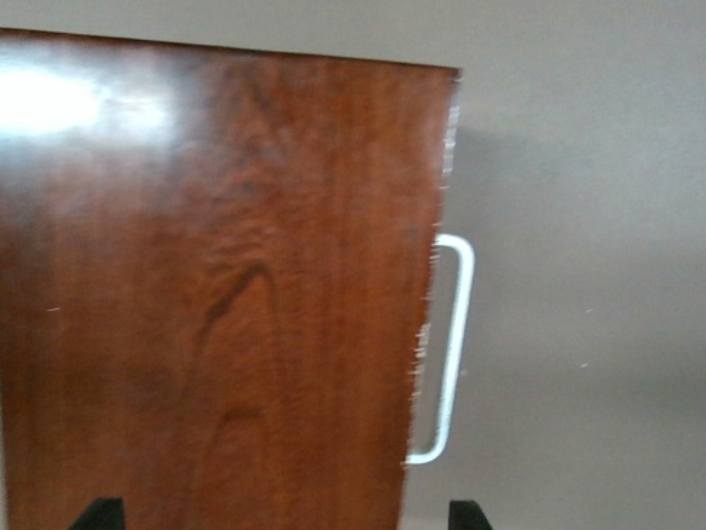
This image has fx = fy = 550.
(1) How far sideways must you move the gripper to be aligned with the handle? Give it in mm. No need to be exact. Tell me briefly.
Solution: Probably 142 mm right.
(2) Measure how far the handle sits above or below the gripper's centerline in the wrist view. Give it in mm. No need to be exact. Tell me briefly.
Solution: Estimate: 100 mm up.
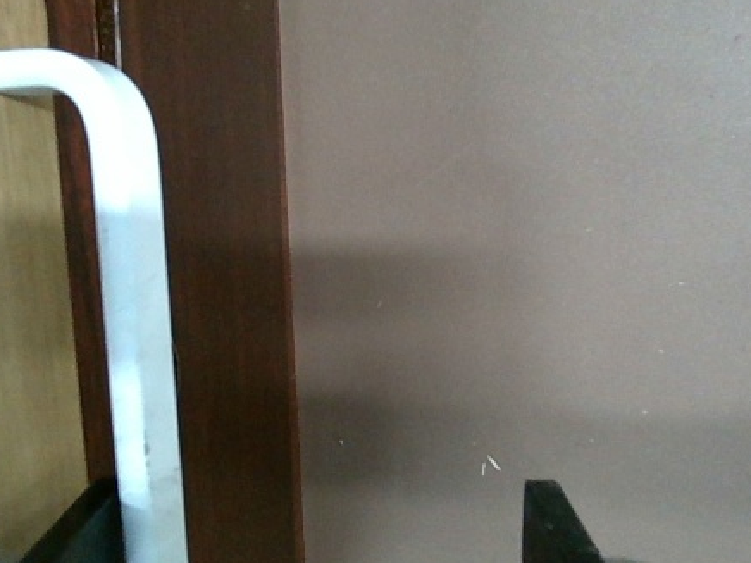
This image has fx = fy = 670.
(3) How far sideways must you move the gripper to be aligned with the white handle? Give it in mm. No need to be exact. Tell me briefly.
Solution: Probably 39 mm left.
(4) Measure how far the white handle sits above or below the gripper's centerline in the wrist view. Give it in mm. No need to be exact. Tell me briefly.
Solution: Estimate: 95 mm up.
